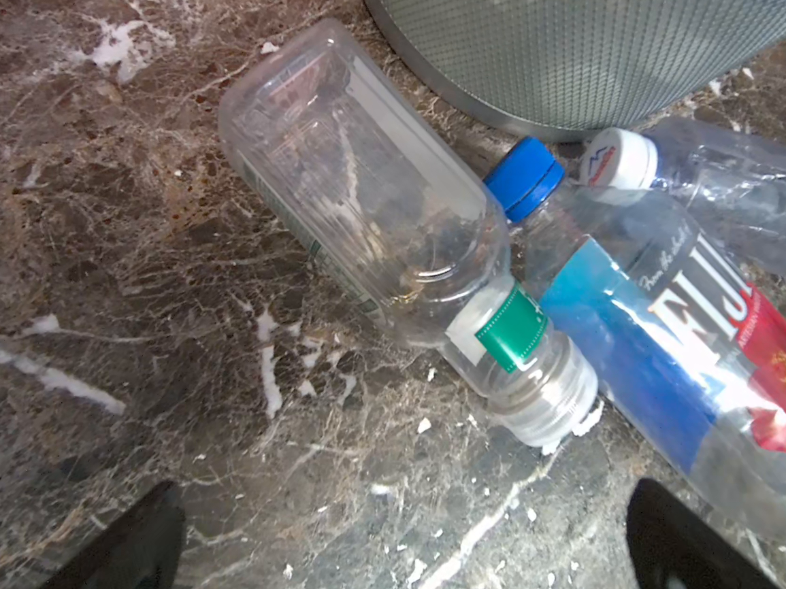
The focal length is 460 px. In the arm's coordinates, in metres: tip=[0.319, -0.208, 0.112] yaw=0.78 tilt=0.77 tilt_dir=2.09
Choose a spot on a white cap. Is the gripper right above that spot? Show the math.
White cap: pixel (621, 159)
Going straight down, the gripper lands at: (339, 445)
Gap right in the image ≈ 0.113 m
Gap up in the image ≈ 0.110 m
Image right, in the arm's axes = (cos(yaw), sin(yaw)) = (cos(0.78), sin(0.78)) = (0.711, 0.703)
Image up, in the arm's axes = (-sin(yaw), cos(yaw)) = (-0.703, 0.711)
Move = gap right × image right + gap up × image up = 0.113 × (0.711, 0.703) + 0.110 × (-0.703, 0.711) = (0.003, 0.158) m
New position = tip + move = (0.319, -0.208) + (0.003, 0.158) = (0.322, -0.050) m
Length of the move = √(0.003² + 0.158²) = 0.158 m
Lined up (within 0.02 m)? 0.158 ≥ 0.02, so no
